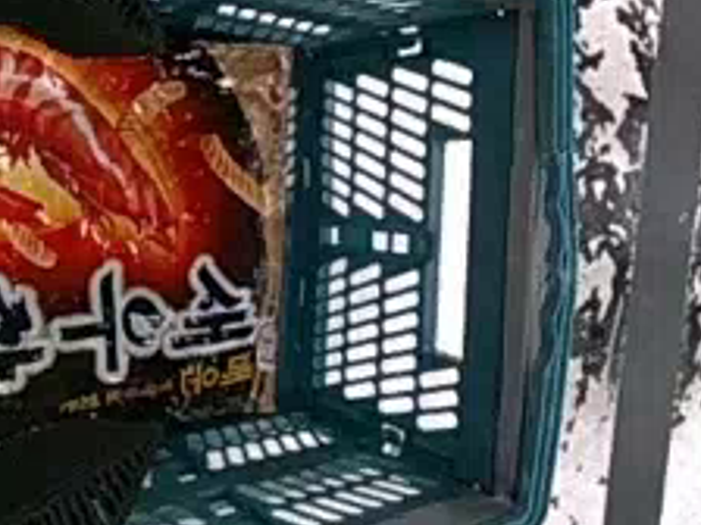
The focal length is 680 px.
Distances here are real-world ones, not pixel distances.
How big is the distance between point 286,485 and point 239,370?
0.229ft

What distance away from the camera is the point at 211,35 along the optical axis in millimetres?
287

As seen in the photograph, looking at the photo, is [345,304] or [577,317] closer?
[345,304]

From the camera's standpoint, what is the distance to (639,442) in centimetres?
197.1

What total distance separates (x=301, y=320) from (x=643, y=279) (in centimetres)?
178.9

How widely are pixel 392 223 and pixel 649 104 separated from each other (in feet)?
5.892

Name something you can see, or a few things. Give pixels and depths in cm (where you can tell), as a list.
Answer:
- slotted basket (555, 207): 22.4 cm
- glossy snack bag (61, 207)

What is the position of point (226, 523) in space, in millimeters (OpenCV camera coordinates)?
(-41, 87, 233)

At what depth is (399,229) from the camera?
29.1cm

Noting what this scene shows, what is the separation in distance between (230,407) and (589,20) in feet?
5.342

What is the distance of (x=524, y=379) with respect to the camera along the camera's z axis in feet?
0.772

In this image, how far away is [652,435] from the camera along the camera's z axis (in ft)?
6.586

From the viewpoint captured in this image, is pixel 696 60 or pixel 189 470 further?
pixel 696 60

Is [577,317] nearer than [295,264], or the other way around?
[295,264]

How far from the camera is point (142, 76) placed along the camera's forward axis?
0.270 metres

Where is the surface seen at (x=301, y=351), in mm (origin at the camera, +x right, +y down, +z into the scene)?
(-23, 43, 333)

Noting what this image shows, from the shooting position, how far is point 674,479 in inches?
83.46

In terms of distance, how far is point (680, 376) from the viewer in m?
2.077
